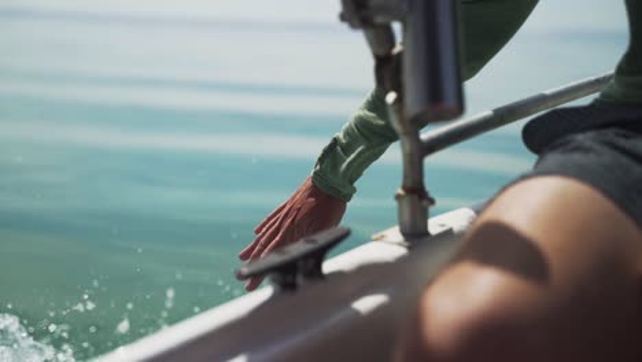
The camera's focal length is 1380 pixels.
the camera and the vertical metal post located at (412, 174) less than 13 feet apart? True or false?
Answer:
true
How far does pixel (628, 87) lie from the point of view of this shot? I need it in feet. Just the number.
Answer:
6.6
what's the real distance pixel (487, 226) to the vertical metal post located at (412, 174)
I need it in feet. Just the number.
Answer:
0.9
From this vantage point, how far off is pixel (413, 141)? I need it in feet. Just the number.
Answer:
6.5
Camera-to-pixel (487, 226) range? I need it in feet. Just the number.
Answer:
5.7
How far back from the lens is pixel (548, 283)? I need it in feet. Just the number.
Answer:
5.5
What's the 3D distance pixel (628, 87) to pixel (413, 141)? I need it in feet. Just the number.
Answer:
1.1
